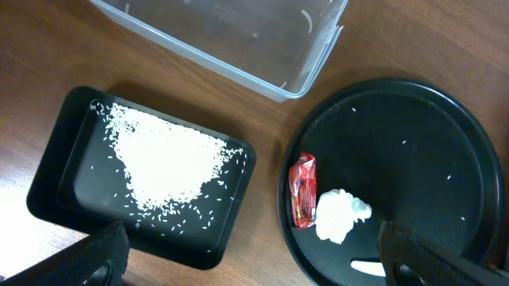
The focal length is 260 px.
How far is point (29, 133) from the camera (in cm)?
37.3
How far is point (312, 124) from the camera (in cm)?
40.0
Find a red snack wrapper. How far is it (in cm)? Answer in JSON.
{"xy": [303, 170], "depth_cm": 38.3}
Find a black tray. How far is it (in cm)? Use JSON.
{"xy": [73, 201], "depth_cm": 37.2}
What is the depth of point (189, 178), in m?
0.39
